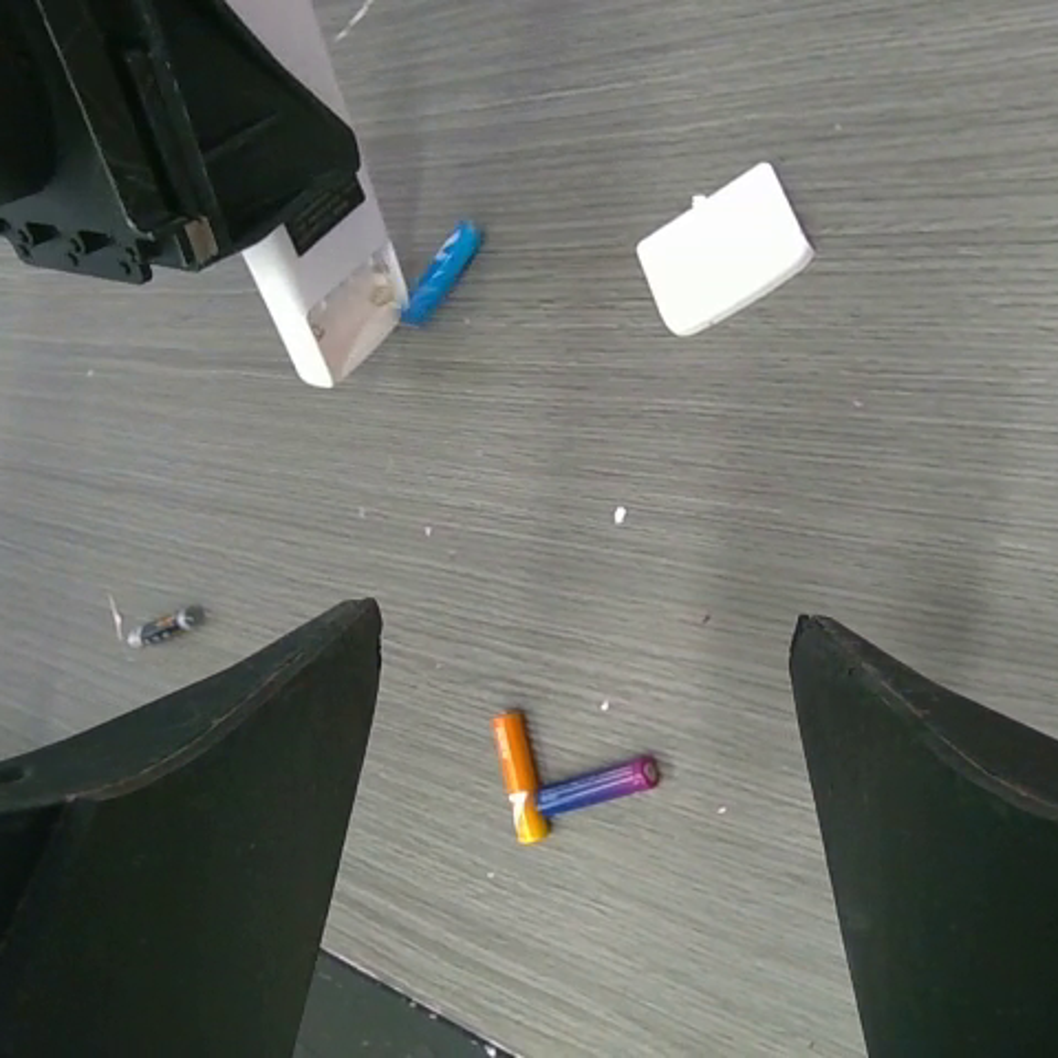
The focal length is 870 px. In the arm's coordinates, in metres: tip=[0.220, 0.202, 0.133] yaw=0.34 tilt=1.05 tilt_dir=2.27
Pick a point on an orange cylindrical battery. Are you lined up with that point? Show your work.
Orange cylindrical battery: pixel (510, 728)
Where the gripper would land if it went straight down: (799, 618)
Error right in the picture ≈ -0.097 m
Error up in the picture ≈ -0.039 m
Picture right, in the arm's axes = (cos(yaw), sin(yaw)) = (cos(0.34), sin(0.34)) = (0.943, 0.333)
Picture up, in the arm's axes = (-sin(yaw), cos(yaw)) = (-0.333, 0.943)
Move = error right · picture right + error up · picture up = -0.097 · (0.943, 0.333) + (-0.039) · (-0.333, 0.943) = (-0.078, -0.069) m
Target = tip + move = (0.220, 0.202) + (-0.078, -0.069) = (0.142, 0.133) m
Length of the move = √((-0.078)² + (-0.069)²) = 0.104 m
Lined up (within 0.02 m)? 0.104 ≥ 0.02, so no
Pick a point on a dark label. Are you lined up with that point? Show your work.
Dark label: pixel (327, 208)
Where the gripper would land if it went straight down: (799, 618)
Error right in the picture ≈ -0.132 m
Error up in the picture ≈ 0.128 m
Picture right, in the arm's axes = (cos(yaw), sin(yaw)) = (cos(0.34), sin(0.34)) = (0.943, 0.333)
Picture up, in the arm's axes = (-sin(yaw), cos(yaw)) = (-0.333, 0.943)
Move = error right · picture right + error up · picture up = -0.132 · (0.943, 0.333) + 0.128 · (-0.333, 0.943) = (-0.167, 0.077) m
Target = tip + move = (0.220, 0.202) + (-0.167, 0.077) = (0.053, 0.279) m
Length of the move = √((-0.167)² + 0.077²) = 0.184 m
Lined up (within 0.02 m)? 0.184 ≥ 0.02, so no
